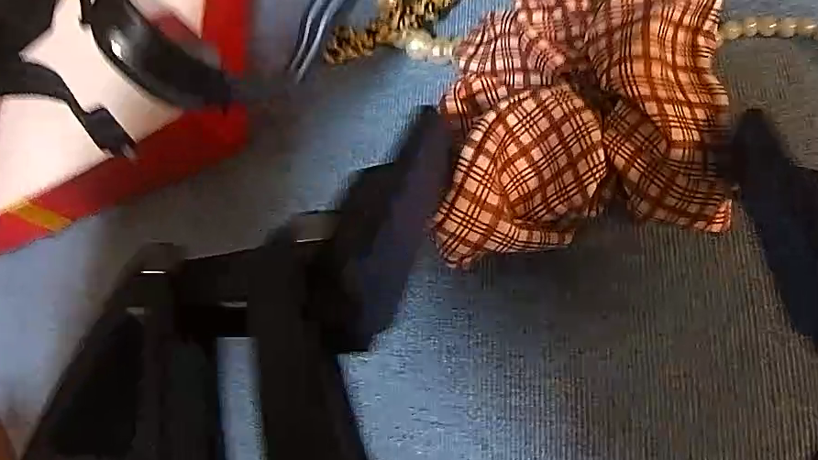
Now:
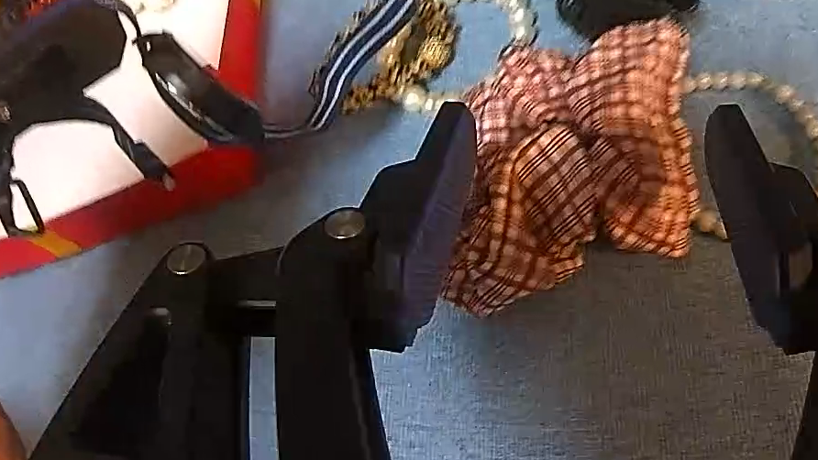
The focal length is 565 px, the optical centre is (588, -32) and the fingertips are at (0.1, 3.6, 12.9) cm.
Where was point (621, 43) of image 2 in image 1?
out of view
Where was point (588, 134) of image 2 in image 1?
[607, 92]
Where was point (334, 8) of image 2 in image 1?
out of view
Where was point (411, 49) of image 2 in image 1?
out of view
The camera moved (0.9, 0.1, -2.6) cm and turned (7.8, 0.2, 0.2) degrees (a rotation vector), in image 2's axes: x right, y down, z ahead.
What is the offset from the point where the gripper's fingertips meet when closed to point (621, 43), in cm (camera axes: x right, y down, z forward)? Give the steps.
In image 1: out of view, so can't triangulate
Depth ~ 15.7 cm
Right of the camera = (x - centre x) * depth / focal length = (621 - 588) * 15.7 / 565 = 0.9 cm
Down from the camera = (y - centre y) * depth / focal length = (43 - (-32)) * 15.7 / 565 = 2.1 cm
Offset = (right, down, depth) - fingertips = (0.9, 2.1, 15.7) - (0.1, 3.6, 12.9) = (0.8, -1.5, 2.8) cm
Between the fingers? no
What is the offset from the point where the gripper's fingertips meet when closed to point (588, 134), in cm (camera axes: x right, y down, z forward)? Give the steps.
In image 1: (607, 92)
Lens distortion: small
Corrected for the turn = (607, 92) rotated by (-7.8, -0.2, -0.2) degrees = (606, 176)
Parallax in y = 176 - 134 = 42 px
Pixels from centre = 176 - (-32) = 208 px
Depth = (focal length * move down - pixels from centre * move ahead) / parallax = (565 * 0.1 - 208 * (-2.6)) / 42 = (56.5 - (-540.8)) / 42 = 597.3 / 42 = 14.2 cm
Right of the camera = (x - centre x) * depth / focal length = (588 - 588) * 14.2 / 565 = 0.0 cm
Down from the camera = (y - centre y) * depth / focal length = (134 - (-32)) * 14.2 / 565 = 4.2 cm
Offset = (right, down, depth) - fingertips = (0.0, 4.2, 14.2) - (0.1, 3.6, 12.9) = (-0.1, 0.6, 1.3) cm
Between the fingers? maybe
